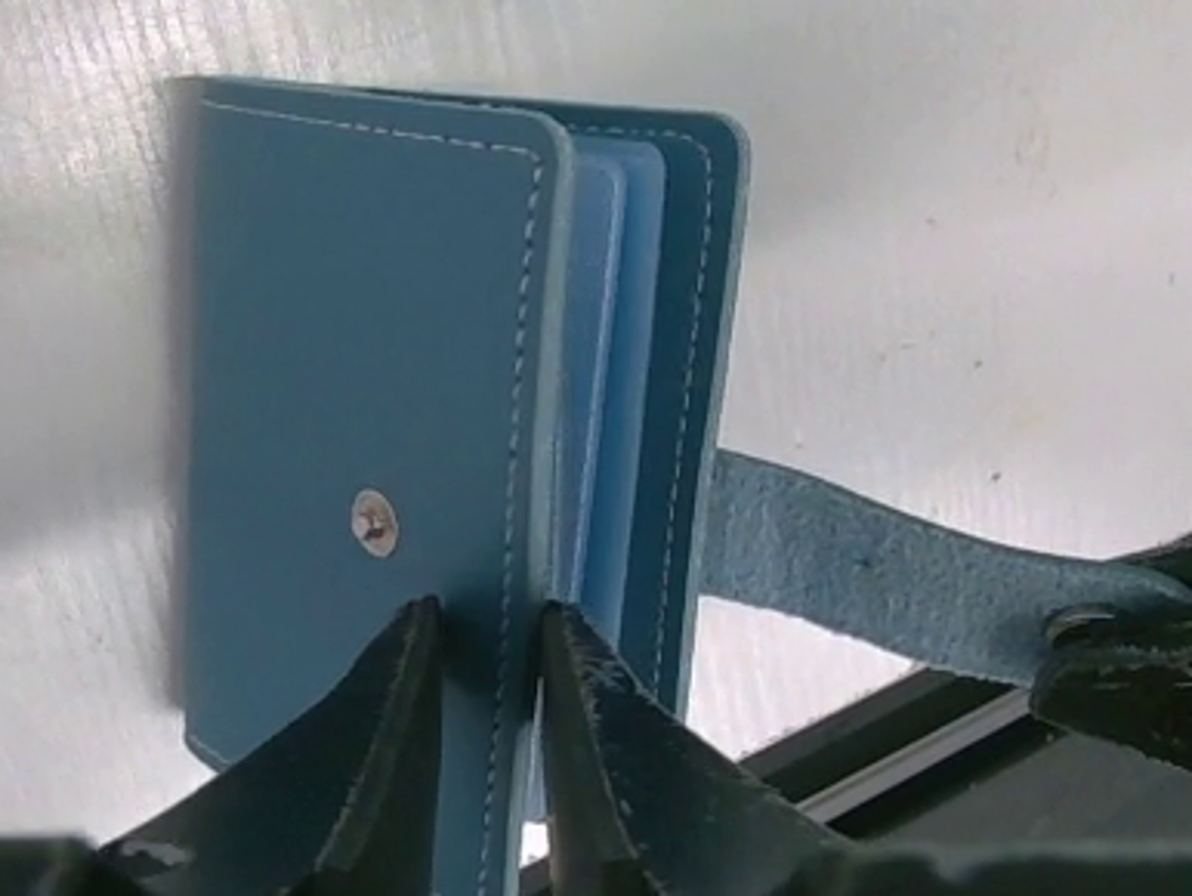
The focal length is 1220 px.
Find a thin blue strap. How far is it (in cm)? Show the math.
Position in the image: (866, 576)
Opposite edges: (917, 664), (953, 533)
Apparent size = √((953 - 917)² + (664 - 533)²) = 136 px
True size ≈ 1.7 cm
Distance from the camera = focal length · true size / apparent size = 1220 · 1.7 / 136 = 15.2 cm
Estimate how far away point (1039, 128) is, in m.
0.24
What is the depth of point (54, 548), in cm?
18.7
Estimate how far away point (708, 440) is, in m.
0.15
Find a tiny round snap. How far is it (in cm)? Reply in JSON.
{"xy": [378, 517], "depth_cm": 15.4}
